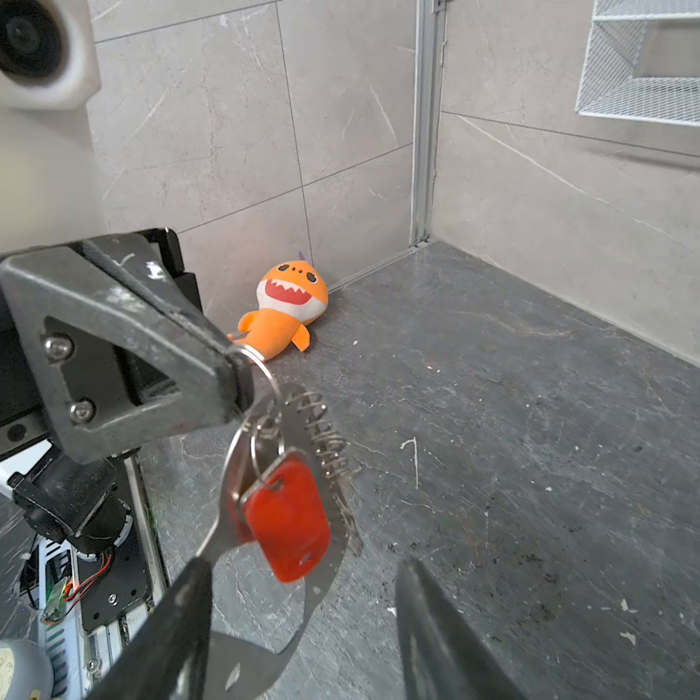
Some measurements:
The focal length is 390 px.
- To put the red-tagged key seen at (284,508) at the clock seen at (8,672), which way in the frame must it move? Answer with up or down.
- Down
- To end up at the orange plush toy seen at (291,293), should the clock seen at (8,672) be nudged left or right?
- Right
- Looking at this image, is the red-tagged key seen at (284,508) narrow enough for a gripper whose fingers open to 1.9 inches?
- Yes
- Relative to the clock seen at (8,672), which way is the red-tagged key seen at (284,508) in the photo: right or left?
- Right
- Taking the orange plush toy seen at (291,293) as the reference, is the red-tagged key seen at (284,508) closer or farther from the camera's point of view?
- Closer
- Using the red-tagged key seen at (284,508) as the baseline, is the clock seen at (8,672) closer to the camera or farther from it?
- Farther
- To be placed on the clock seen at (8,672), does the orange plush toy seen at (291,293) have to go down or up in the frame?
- Down
